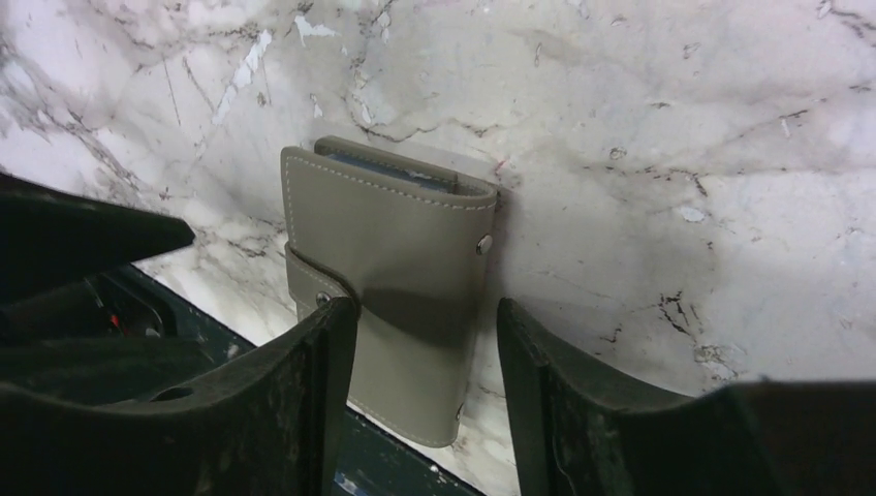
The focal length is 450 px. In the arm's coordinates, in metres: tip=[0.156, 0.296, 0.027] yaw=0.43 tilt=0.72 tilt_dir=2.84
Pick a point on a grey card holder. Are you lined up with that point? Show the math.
Grey card holder: at (387, 214)
Where the gripper would land if lowered straight down: (425, 307)
Error right in the picture ~ -0.008 m
Error up in the picture ~ 0.032 m
Picture right, in the arm's axes = (cos(yaw), sin(yaw)) = (cos(0.43), sin(0.43)) = (0.909, 0.417)
Picture up, in the arm's axes = (-sin(yaw), cos(yaw)) = (-0.417, 0.909)
Move = error right * picture right + error up * picture up = -0.008 * (0.909, 0.417) + 0.032 * (-0.417, 0.909) = (-0.021, 0.026) m
New position = tip + move = (0.156, 0.296) + (-0.021, 0.026) = (0.135, 0.322) m
Distance to move = sqrt((-0.021)**2 + 0.026**2) = 0.033 m
Lined up (within 0.02 m)? 0.033 >= 0.02, so no
